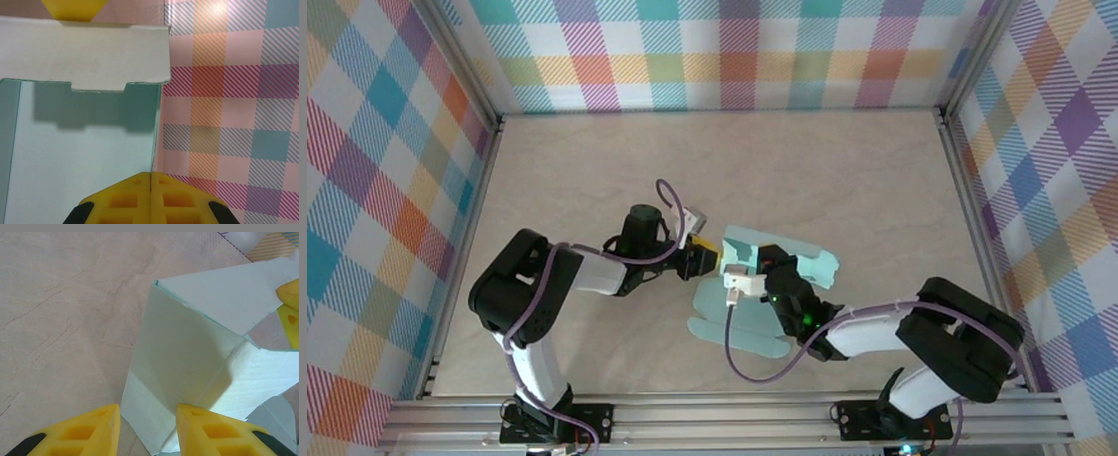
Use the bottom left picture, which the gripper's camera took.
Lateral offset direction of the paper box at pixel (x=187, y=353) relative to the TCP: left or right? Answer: right
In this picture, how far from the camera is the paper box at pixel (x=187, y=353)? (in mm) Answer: ~73 mm
